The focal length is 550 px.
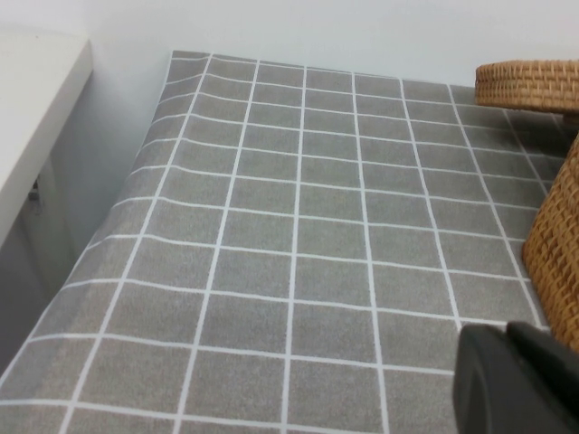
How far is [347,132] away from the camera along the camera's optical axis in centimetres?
57.1

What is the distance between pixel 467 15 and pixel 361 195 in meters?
0.297

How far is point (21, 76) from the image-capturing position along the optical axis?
1.772ft

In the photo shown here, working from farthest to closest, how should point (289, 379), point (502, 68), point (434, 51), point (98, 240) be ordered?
1. point (434, 51)
2. point (502, 68)
3. point (98, 240)
4. point (289, 379)

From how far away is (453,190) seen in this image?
0.515 metres

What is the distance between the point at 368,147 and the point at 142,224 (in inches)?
9.89

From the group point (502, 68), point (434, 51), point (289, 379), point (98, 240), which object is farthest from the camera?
point (434, 51)

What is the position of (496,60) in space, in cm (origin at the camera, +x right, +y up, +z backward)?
(25.5, 20.6, -67.3)

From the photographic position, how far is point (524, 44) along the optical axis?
0.661 m

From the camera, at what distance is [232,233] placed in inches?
16.58

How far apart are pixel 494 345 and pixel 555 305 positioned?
334 millimetres

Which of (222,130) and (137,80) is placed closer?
(222,130)

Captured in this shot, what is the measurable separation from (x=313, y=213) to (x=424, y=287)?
0.110 metres

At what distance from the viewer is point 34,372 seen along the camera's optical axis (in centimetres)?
30.1

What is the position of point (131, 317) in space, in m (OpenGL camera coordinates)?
(-0.096, -0.055, -0.341)

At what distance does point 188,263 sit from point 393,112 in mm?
336

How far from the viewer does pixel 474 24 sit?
645 mm

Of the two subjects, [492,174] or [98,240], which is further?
[492,174]

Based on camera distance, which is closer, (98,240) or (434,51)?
(98,240)

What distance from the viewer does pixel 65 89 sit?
0.557 meters

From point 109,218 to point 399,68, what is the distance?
0.420m

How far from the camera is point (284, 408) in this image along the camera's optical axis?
1.027 feet

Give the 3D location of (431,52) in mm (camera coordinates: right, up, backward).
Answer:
(174, 213, -665)
